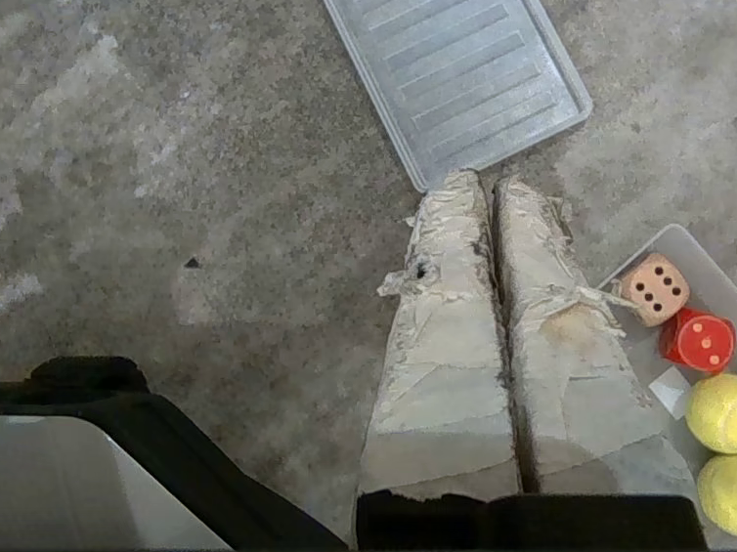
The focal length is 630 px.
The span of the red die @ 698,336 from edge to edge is 57 millimetres.
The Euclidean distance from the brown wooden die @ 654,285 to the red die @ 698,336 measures 54 millimetres.
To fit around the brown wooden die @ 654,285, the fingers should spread 45 millimetres.
